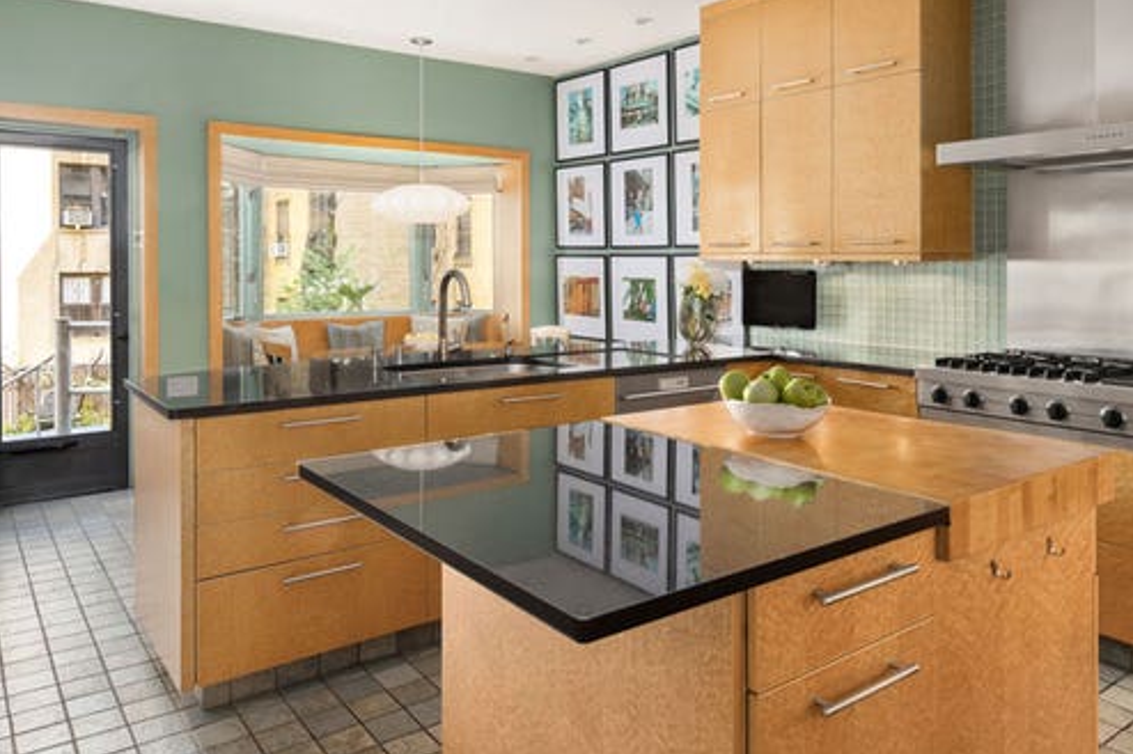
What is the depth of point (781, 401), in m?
2.178
